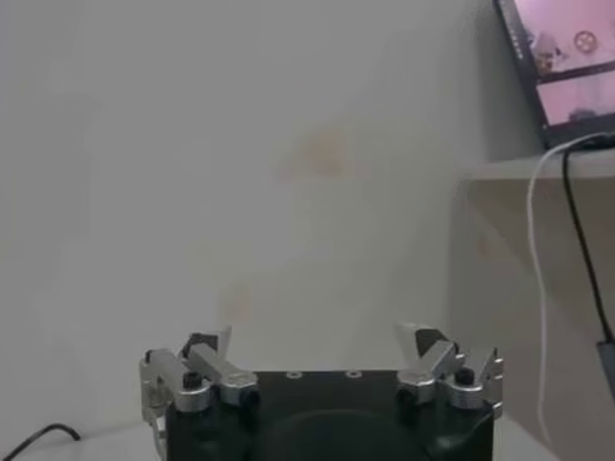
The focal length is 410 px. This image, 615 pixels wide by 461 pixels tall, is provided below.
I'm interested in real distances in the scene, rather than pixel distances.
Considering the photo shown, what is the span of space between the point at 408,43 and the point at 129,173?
0.437 metres

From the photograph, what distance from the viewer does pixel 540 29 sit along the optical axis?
1.935 ft

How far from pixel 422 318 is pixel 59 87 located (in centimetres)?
60.6

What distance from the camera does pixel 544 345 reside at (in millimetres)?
643

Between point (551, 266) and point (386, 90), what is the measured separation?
1.224 ft

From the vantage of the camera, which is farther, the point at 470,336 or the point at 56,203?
the point at 470,336

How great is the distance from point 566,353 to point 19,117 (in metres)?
0.872

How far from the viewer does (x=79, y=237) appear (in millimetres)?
552

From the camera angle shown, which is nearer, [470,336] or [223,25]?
[223,25]

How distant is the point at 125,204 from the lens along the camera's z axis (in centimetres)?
55.8

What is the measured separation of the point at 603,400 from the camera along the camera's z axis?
0.659 metres

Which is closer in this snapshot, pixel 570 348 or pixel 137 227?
pixel 137 227

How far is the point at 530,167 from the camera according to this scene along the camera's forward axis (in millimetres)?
488

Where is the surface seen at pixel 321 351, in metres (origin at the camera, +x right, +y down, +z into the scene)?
(0.020, 0.179, 0.609)

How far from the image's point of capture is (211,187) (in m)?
0.574

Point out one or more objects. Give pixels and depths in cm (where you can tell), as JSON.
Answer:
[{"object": "cable", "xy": [583, 252]}, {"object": "monitor", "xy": [593, 56], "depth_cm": 59.3}]

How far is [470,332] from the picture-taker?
2.100 ft

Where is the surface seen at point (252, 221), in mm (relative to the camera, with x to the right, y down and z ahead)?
(-79, -13, 585)
